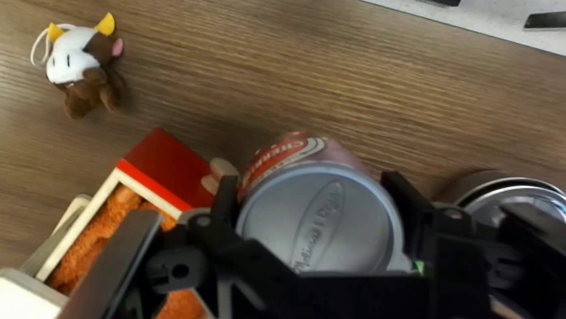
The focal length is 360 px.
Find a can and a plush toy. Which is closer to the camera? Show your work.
Can: at (319, 212), depth ~ 14.8 cm
Plush toy: at (82, 55), depth ~ 25.3 cm
Comparison: 14.8 < 25.3
Answer: can
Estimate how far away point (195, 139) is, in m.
0.31
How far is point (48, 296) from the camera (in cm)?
19.7
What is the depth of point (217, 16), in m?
0.27
